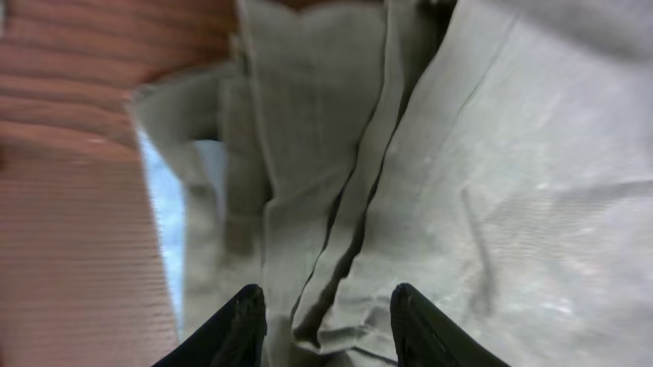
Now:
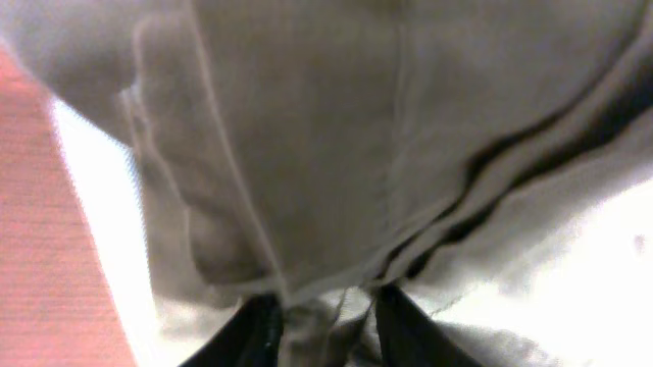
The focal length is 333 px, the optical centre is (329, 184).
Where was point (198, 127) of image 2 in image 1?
[199, 175]
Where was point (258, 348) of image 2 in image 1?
on the gripper
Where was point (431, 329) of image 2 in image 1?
on the gripper
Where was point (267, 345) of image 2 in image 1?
on the gripper
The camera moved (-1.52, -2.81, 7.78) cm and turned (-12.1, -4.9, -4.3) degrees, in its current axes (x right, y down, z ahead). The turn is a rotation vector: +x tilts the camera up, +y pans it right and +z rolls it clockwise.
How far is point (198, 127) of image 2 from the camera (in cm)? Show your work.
In image 1: (199, 175)
Lens distortion: small
With the camera's turn undone = (199, 175) rotated by (12.1, 4.9, 4.3) degrees = (231, 96)
Disparity in x = 231 - 198 = 33 px
Pixels from centre = 231 - 329 = -98 px
Depth = (focal length * move right - pixels from centre * move ahead) / disparity = (333 * (-1.52) - (-98) * 7.78) / 33 = (-506.16 - (-762.44)) / 33 = 256.28 / 33 = 7.8 cm
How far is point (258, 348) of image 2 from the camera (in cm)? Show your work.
In image 1: it moves with the camera, so can't triangulate
Estimated depth ~ 7.0 cm
